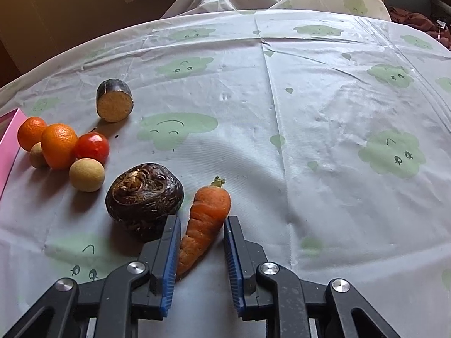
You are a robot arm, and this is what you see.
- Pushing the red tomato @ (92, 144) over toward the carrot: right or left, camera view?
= right
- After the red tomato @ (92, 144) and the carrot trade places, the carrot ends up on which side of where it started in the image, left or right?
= left
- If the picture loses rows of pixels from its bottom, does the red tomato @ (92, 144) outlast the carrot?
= yes
